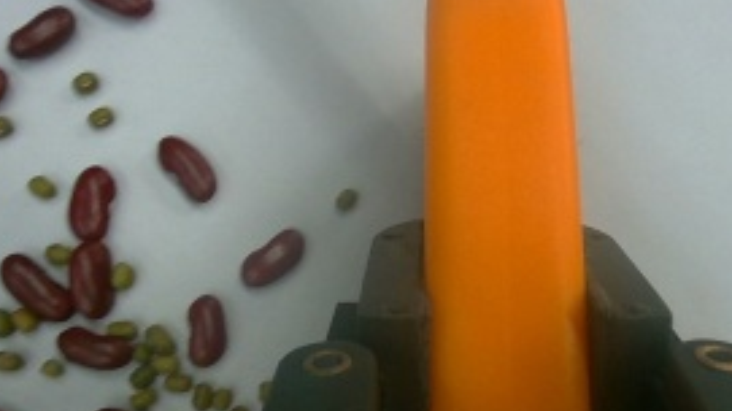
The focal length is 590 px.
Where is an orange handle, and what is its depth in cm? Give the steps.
Pixel: (503, 290)
Opposite edges: (425, 279), (584, 277)
Span in the image = √((584 − 425)² + (279 − 277)²) = 159 px
True span ≈ 1.9 cm
Depth = focal length × true span / span in the image = 590 × 1.9 / 159 = 7.1 cm
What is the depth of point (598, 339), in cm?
6.8
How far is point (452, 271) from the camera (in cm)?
6.8
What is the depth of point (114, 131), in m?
0.13
